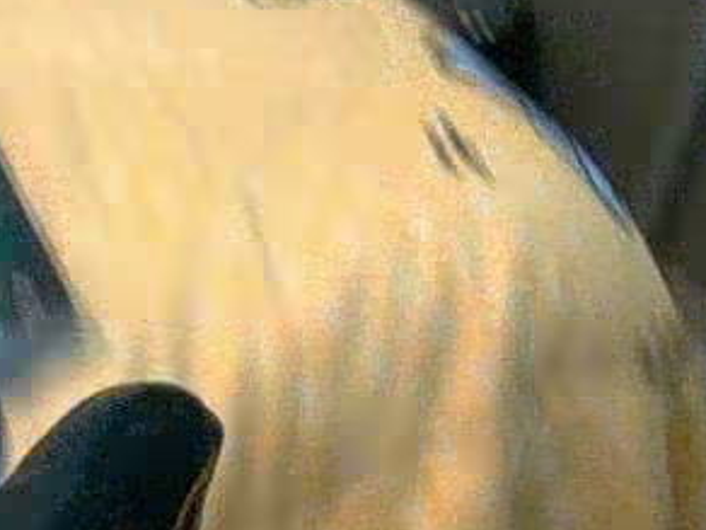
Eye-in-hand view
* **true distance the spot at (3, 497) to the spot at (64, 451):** 0.007 metres
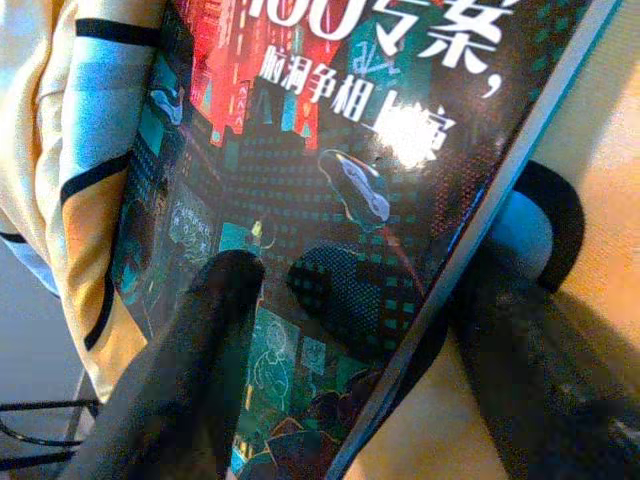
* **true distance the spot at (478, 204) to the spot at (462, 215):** 0.003 metres
